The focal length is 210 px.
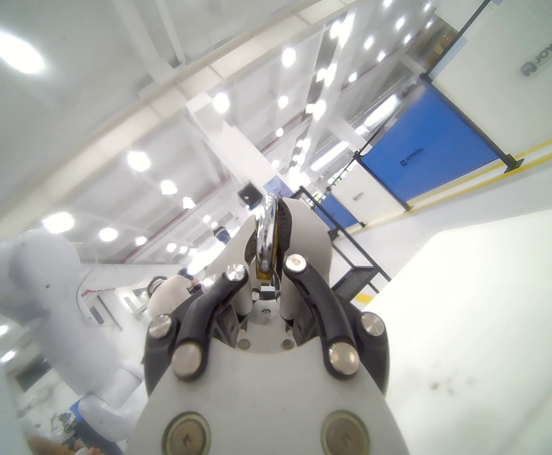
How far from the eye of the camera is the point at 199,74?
10.254 ft

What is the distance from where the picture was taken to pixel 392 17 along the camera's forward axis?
426.0 centimetres

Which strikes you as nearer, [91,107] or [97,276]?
[91,107]

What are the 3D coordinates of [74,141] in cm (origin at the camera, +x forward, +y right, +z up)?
(284.8, -287.4, 111.4)

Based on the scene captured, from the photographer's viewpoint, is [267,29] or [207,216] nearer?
[267,29]

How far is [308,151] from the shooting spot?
624.7 centimetres

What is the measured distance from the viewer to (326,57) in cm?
455.7

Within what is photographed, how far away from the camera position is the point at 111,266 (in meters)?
4.942

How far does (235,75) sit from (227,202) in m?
3.711

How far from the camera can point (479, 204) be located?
1.704 m

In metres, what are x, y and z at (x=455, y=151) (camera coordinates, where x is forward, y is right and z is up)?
(2.033, 1.875, 0.694)

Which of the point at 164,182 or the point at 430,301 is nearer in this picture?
the point at 430,301

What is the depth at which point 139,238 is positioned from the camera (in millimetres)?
5305

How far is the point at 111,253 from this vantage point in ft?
16.180

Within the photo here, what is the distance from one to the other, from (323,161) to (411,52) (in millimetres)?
3524

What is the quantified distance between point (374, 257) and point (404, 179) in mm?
1122

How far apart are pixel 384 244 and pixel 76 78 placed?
14.405 feet
